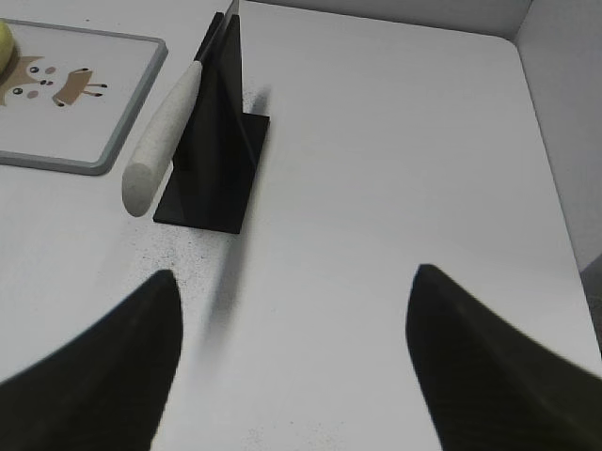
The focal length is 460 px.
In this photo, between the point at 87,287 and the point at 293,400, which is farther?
the point at 87,287

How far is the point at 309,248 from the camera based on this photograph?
40.7 cm

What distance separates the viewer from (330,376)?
0.34 metres

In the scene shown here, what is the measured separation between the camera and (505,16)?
625mm

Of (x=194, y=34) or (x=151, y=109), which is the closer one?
(x=151, y=109)

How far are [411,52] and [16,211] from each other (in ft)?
1.59

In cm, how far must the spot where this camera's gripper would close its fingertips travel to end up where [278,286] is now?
26.5

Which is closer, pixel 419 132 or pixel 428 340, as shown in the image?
pixel 428 340

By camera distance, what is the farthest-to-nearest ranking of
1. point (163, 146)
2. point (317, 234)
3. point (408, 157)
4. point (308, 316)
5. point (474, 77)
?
point (474, 77)
point (408, 157)
point (317, 234)
point (308, 316)
point (163, 146)

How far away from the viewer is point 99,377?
0.07 meters

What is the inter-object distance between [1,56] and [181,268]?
0.33m

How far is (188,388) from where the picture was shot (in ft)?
1.08

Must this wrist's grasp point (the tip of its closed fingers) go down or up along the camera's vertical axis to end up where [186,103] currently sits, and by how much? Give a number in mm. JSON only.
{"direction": "up", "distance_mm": 94}

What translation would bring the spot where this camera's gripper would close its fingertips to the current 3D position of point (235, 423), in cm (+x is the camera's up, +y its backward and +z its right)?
(-12.1, -19.6, -4.5)

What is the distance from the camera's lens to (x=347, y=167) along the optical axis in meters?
0.47

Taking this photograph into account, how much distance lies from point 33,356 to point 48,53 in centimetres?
36.6

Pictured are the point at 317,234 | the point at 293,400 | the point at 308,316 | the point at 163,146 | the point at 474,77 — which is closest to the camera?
the point at 163,146

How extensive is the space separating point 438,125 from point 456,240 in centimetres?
15.5

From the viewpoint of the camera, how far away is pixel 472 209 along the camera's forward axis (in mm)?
447

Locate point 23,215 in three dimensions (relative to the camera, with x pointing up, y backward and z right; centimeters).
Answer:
(-0.6, -40.7, -24.4)

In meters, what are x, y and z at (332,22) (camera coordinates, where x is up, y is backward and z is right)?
(0.255, -0.633, 0.040)

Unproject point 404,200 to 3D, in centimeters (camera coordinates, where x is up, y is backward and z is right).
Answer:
(0.7, -44.9, 9.9)

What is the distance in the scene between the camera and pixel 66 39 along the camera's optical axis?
0.56 metres

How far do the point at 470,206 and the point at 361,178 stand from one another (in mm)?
108

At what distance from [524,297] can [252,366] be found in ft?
0.77

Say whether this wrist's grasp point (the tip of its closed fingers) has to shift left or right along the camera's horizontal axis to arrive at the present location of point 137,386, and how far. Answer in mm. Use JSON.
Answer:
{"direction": "left", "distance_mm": 31}

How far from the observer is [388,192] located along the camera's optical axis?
454 millimetres
